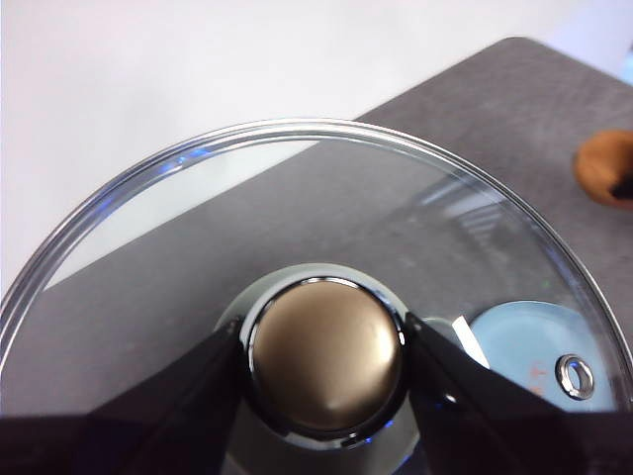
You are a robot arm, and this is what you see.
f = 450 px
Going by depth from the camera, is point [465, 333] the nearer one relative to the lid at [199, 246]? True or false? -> True.
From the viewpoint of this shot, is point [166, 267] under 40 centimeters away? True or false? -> False.
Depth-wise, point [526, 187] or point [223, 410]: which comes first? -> Point [223, 410].
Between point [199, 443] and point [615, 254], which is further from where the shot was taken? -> Point [615, 254].
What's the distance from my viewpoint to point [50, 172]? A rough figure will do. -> 65 centimeters.
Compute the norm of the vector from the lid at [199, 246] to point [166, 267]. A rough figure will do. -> 6 centimeters.
